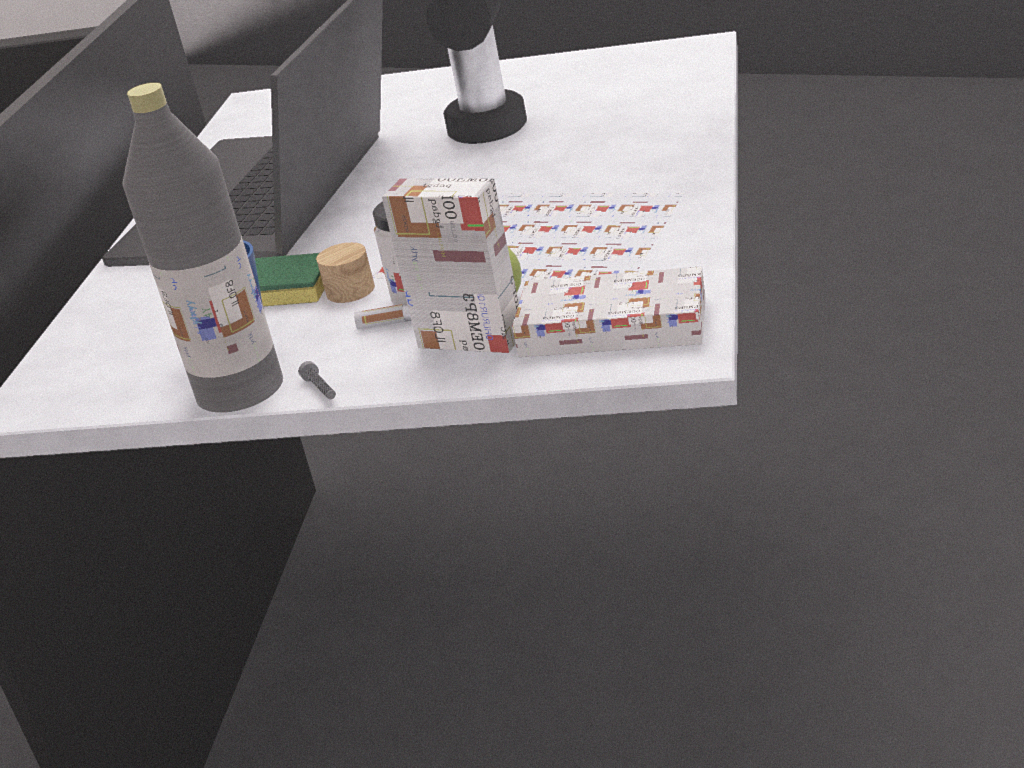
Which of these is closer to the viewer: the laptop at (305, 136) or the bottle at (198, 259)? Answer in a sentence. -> I'd say the bottle.
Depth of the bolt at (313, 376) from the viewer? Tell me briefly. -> Estimated at 139 cm.
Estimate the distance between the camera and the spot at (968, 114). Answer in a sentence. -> I'd estimate 351 cm.
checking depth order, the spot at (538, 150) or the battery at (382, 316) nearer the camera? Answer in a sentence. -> The battery at (382, 316) is nearer.
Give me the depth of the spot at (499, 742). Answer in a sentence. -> Its depth is about 201 cm.
